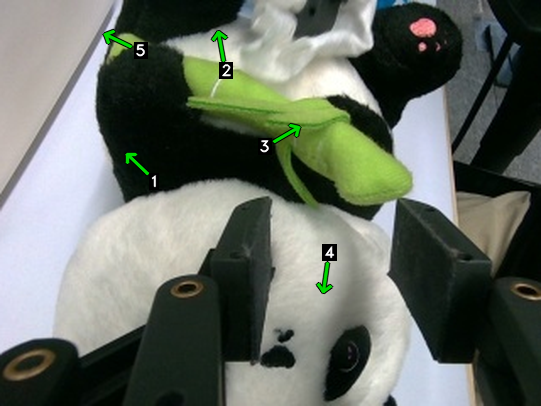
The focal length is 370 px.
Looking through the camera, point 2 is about 5.8 inches away.
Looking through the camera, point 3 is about 4.4 inches away.
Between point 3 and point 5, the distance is 9.6 inches.
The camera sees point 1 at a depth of 5.4 inches.
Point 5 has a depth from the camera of 11.3 inches.
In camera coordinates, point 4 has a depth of 4.2 inches.
